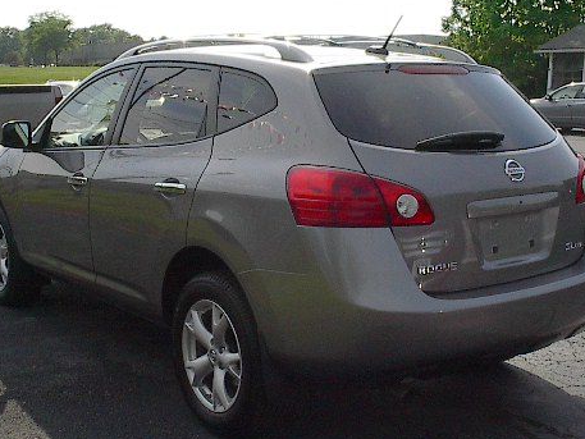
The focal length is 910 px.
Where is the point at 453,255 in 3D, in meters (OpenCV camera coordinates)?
(0.65, 0.14, 3.63)

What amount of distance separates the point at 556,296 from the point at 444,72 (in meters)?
1.14

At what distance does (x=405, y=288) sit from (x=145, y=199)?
5.00 ft

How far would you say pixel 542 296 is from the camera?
3825mm

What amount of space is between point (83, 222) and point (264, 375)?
1740mm

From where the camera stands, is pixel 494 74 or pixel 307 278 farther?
pixel 494 74

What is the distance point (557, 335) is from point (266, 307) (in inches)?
51.6

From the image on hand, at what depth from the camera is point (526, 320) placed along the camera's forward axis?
3780 millimetres

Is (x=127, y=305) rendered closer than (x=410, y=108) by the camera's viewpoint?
No

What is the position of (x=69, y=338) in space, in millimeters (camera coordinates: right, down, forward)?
(-1360, 727, 5577)

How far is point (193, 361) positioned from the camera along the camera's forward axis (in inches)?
166

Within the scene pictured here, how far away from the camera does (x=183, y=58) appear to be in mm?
4666

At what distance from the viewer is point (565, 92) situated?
2576 centimetres

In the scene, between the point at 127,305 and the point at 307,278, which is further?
the point at 127,305

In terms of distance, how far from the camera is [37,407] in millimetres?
4426

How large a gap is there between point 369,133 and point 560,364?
2148mm

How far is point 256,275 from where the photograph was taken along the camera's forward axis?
3715 millimetres

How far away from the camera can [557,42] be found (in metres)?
41.9

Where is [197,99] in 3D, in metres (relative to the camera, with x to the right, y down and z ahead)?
(-0.46, -0.58, 4.40)

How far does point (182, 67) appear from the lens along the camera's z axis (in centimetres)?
464

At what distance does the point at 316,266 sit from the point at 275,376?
557mm
